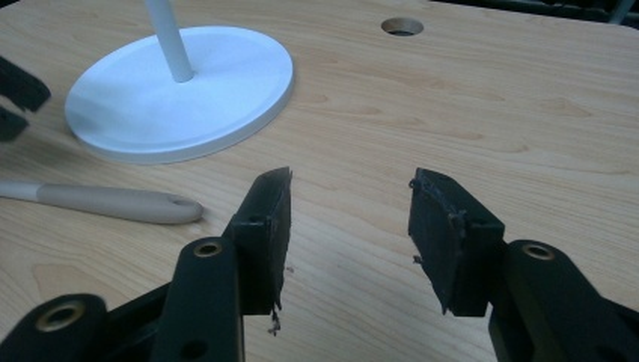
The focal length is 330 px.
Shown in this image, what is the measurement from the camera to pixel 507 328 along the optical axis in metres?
0.068

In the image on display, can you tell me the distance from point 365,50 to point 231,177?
21.2 centimetres

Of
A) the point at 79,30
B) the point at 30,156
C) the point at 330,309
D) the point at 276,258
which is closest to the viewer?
the point at 276,258

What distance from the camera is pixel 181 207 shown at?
208 millimetres

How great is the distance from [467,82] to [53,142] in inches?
14.72

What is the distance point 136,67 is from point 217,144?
6.15 inches

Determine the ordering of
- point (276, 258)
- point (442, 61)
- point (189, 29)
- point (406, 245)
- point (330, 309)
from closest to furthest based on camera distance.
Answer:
point (276, 258) < point (330, 309) < point (406, 245) < point (442, 61) < point (189, 29)

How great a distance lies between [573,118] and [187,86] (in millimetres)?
338

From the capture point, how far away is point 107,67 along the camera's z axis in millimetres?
331

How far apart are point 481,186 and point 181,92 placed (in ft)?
0.865

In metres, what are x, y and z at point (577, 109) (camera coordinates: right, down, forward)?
(0.221, -0.061, 0.277)

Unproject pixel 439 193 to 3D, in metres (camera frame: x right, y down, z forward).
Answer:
(0.032, 0.003, 0.087)

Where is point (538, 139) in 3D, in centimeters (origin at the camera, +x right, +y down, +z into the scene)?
(17.3, -3.2, 25.6)

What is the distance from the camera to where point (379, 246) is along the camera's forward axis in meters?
0.202

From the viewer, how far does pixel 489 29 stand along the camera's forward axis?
0.374 metres

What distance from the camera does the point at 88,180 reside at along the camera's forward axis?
0.810ft

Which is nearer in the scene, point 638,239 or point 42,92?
point 638,239

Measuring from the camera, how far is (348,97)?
0.986 feet

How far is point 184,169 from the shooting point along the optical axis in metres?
0.250

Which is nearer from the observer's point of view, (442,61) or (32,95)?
(32,95)

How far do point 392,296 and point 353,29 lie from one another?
0.319 m

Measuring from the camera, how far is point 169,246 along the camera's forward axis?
0.207m

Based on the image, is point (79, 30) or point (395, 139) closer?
point (395, 139)
